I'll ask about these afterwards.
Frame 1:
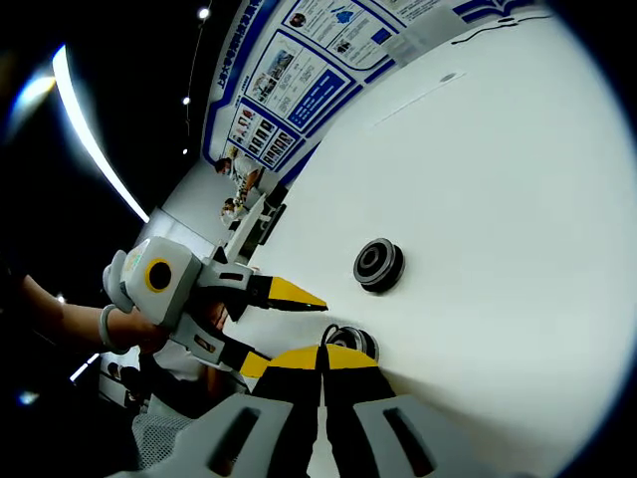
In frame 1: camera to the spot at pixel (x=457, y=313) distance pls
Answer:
About 0.10 m.
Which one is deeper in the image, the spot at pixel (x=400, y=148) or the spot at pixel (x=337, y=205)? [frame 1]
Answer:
The spot at pixel (x=337, y=205).
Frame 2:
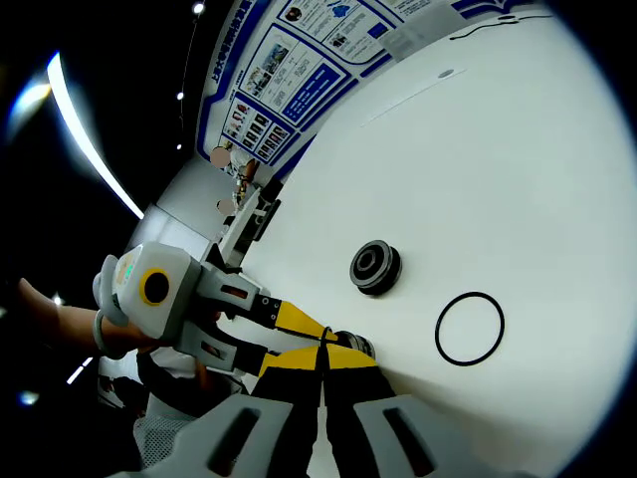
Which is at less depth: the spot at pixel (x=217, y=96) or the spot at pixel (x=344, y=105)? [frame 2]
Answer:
The spot at pixel (x=344, y=105).
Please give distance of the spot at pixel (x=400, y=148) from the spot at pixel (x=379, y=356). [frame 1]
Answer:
About 0.27 m.
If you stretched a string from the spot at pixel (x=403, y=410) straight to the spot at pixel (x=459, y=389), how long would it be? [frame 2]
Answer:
About 0.06 m.
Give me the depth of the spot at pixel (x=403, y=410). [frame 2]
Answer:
About 0.05 m.
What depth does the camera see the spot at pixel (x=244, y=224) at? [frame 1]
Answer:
About 1.99 m.
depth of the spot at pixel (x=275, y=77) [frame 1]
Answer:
About 1.83 m.
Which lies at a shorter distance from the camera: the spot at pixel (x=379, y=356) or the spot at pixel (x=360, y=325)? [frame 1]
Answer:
The spot at pixel (x=379, y=356).
